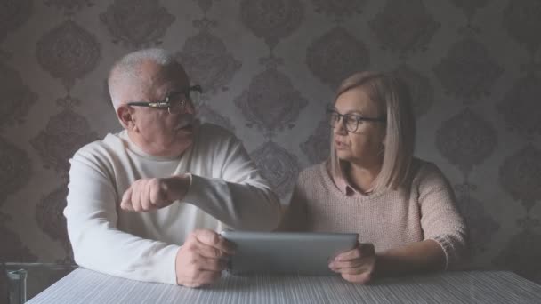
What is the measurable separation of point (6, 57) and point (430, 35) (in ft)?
5.70

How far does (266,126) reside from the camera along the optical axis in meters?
2.21

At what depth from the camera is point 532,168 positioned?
7.54 feet

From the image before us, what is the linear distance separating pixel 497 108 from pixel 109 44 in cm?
165

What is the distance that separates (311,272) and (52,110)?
1.55 meters

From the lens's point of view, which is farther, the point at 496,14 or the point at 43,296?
the point at 496,14

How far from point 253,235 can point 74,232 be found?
0.42 m

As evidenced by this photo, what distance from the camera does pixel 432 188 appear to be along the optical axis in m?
1.41

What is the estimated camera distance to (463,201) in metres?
2.28

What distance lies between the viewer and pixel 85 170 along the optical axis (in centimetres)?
123

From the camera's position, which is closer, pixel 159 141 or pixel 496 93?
pixel 159 141

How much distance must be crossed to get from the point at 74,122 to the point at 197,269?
57.0 inches

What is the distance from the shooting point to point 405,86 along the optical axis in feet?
4.83

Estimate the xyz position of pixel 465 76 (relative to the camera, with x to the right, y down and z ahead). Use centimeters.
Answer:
(83, -32, 226)

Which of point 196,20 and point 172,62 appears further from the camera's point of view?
point 196,20

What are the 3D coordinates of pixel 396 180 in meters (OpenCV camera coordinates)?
(0.34, 0.08, 1.45)

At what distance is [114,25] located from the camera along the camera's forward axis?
2154mm

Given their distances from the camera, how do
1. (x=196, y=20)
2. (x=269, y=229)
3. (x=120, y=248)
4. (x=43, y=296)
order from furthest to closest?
(x=196, y=20) > (x=269, y=229) > (x=120, y=248) > (x=43, y=296)

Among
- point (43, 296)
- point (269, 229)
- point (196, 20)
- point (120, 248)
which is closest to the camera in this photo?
point (43, 296)

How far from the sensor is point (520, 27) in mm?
2256

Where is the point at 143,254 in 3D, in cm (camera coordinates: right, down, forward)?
(-23, 19, 98)

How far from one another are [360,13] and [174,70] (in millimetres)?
1176

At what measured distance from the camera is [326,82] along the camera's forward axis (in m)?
2.24
